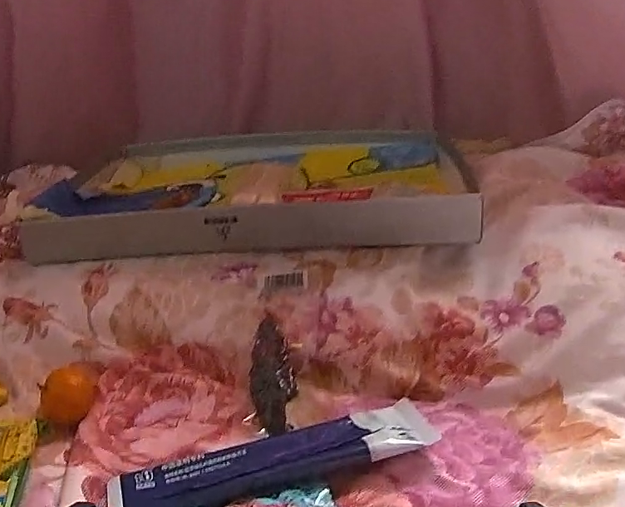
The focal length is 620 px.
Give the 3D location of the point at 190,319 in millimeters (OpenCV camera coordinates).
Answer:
(-80, 43, 402)

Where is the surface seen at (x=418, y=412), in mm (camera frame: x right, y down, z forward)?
(59, 87, 331)

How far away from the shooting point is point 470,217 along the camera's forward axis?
422mm

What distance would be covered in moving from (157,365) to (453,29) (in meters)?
0.556

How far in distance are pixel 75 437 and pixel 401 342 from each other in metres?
0.210

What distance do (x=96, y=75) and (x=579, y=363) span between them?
65.8cm

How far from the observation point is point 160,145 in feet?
2.204

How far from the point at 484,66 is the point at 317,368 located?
0.513m

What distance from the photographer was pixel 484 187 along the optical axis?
0.504 metres

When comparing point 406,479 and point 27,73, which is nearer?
point 406,479

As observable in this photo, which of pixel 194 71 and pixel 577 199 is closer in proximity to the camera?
pixel 577 199

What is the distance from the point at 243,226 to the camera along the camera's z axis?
1.417 ft

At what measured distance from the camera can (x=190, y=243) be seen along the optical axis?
0.439 m

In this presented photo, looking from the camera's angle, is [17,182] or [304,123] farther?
[304,123]

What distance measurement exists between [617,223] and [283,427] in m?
0.323

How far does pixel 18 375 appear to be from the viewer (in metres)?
0.382

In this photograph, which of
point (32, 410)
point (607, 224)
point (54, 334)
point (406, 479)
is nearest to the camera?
point (406, 479)

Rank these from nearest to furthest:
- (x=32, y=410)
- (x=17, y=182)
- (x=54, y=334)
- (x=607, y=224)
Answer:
1. (x=32, y=410)
2. (x=54, y=334)
3. (x=607, y=224)
4. (x=17, y=182)

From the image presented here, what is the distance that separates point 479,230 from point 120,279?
255 mm

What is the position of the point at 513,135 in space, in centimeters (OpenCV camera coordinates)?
(25.3, -15.6, 75.6)

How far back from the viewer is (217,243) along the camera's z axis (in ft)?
1.440

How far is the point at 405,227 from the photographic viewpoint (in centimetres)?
42.7

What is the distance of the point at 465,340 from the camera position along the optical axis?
38.7 centimetres
